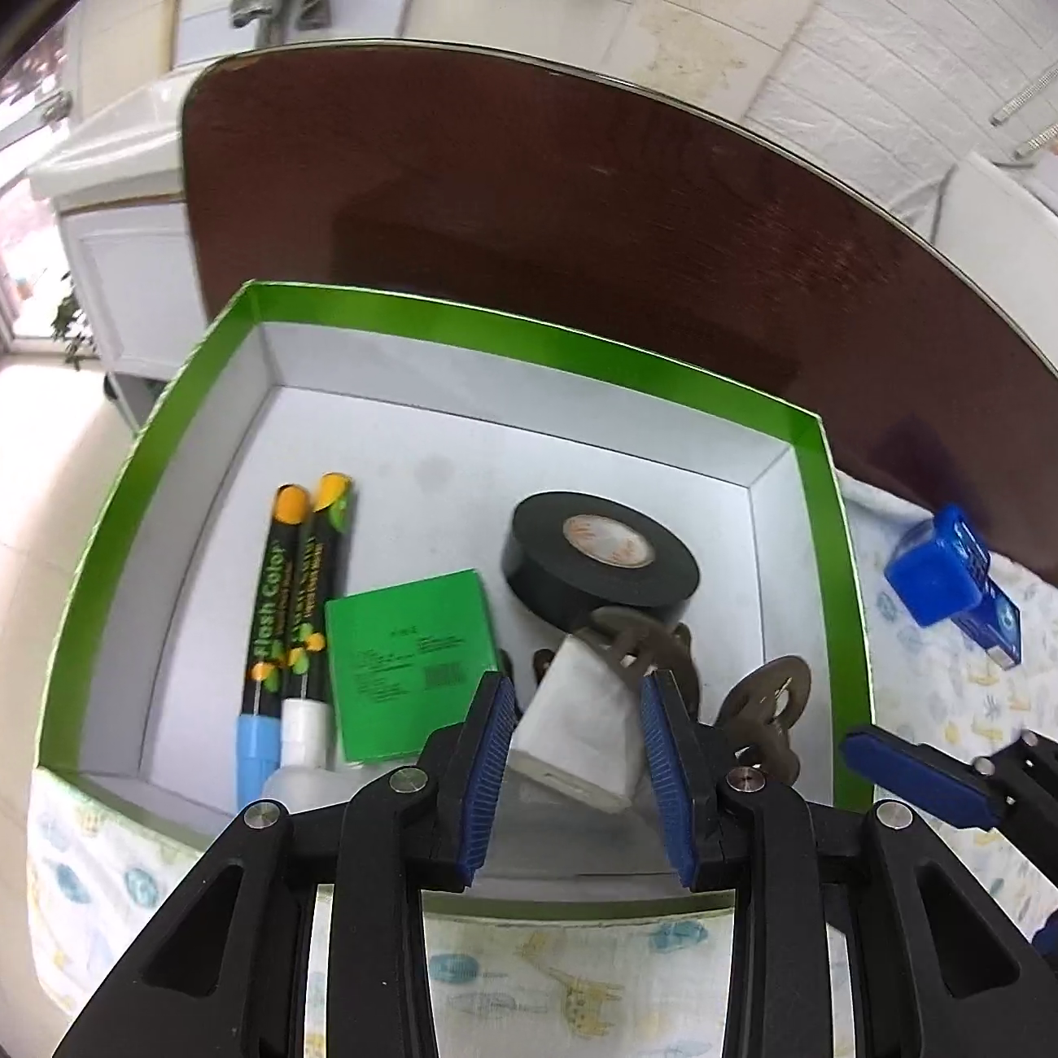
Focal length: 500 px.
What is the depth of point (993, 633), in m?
0.280
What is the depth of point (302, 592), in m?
0.165
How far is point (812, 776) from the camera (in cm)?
17.3
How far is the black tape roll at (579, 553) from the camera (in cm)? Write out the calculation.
Actual span ≈ 6.9 cm
Opposite edges: (506, 545), (693, 592)
Apparent span = √((693 − 506)² + (592 − 545)²) = 193 px
Depth = focal length × actual span ÷ apparent span = 500 × 6.9 ÷ 193 = 17.9 cm
